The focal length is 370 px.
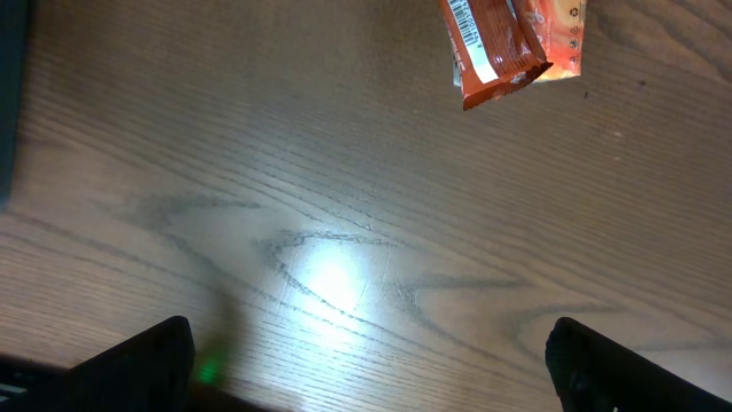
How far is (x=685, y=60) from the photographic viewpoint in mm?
247

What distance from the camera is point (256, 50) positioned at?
9.60 inches

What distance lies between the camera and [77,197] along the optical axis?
27.4cm

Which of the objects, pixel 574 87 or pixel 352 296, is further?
pixel 352 296

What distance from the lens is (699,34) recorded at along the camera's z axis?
0.243 m

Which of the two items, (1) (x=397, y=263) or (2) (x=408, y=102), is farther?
(1) (x=397, y=263)

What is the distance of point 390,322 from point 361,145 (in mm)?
149

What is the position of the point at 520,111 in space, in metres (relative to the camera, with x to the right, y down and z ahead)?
(0.106, -0.066, 0.257)

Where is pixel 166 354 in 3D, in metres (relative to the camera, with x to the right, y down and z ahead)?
(-0.046, 0.034, 0.084)

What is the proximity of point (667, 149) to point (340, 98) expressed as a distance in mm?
238

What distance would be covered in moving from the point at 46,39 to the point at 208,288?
20.2 centimetres

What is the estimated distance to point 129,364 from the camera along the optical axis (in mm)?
72

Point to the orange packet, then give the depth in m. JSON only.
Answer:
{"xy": [510, 46], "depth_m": 0.198}

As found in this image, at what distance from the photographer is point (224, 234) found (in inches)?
11.18

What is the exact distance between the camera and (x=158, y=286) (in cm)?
29.8

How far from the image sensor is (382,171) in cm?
27.0

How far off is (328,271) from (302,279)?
0.022 m
